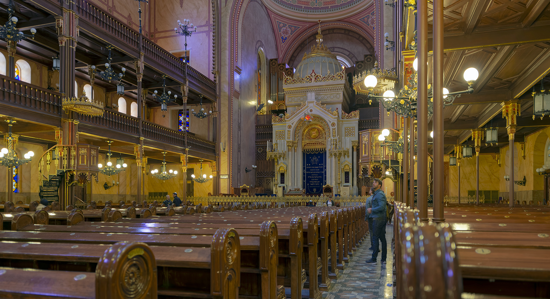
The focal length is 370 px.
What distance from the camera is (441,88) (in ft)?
12.8

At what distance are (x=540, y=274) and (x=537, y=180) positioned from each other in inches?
720

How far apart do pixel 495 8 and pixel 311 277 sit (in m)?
5.33

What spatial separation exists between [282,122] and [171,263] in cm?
2451

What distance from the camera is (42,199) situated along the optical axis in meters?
10.8

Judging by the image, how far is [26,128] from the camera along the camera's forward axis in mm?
13219

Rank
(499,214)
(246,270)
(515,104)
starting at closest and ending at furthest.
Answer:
(246,270)
(499,214)
(515,104)

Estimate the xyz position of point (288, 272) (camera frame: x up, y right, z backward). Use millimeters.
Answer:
(-1532, 165, -4645)

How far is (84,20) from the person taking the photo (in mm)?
13695

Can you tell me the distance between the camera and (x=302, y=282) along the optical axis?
186 inches

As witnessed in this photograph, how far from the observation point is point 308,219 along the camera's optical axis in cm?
505

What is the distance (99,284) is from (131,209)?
5.75 metres

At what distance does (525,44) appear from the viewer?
7.25 metres

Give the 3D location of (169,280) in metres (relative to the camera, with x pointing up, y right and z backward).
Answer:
(-1.07, -0.85, -3.03)

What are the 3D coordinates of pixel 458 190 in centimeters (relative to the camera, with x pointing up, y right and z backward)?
(-226, 1019, -2073)

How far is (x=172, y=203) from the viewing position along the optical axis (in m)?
14.7

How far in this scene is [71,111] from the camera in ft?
42.1

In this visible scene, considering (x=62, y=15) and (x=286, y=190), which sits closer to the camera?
(x=62, y=15)

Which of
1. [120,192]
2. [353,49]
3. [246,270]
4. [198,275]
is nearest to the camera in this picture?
[198,275]

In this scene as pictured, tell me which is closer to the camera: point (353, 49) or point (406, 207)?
point (406, 207)

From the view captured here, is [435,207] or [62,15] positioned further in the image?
[62,15]

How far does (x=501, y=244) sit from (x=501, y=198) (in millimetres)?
22884

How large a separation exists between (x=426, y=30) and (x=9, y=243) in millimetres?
4890
